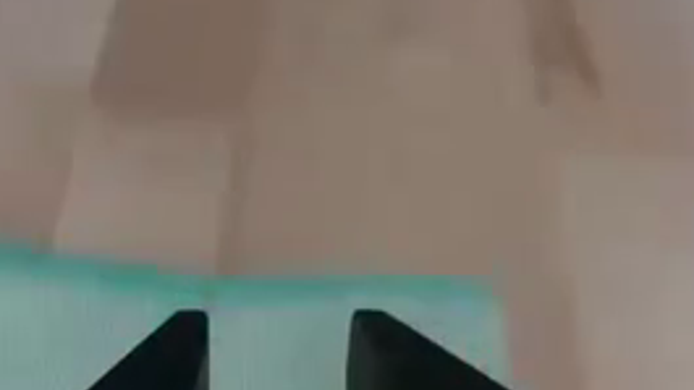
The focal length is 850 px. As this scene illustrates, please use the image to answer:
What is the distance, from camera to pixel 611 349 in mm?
226

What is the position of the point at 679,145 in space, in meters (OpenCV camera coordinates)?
(0.096, -0.015, 0.270)

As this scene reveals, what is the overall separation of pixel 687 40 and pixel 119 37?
188 millimetres

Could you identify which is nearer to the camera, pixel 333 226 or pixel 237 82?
pixel 333 226

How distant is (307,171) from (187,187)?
1.41 inches

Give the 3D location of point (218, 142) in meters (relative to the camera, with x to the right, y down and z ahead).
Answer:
(-0.040, -0.016, 0.257)

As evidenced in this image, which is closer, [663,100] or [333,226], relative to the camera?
[333,226]

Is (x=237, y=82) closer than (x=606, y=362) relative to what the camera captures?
No

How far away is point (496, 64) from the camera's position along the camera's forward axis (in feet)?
0.938

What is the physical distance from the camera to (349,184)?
0.825ft

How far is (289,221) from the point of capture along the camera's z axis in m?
0.242

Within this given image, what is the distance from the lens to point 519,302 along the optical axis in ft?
0.761

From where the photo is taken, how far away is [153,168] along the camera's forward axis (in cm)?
24.9

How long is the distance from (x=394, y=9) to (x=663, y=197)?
0.349ft

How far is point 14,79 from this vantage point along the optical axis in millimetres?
267

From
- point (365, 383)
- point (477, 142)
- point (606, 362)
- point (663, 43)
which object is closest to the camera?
point (365, 383)

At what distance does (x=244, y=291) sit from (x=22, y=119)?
0.096 metres

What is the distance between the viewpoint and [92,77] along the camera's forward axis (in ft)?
0.886

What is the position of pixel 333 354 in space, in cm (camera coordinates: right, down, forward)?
(-0.4, 4.1, 21.8)

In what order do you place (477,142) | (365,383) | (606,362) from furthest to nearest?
1. (477,142)
2. (606,362)
3. (365,383)

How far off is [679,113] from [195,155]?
5.83 inches

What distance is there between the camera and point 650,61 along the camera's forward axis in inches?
11.47

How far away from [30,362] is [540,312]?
0.437 ft
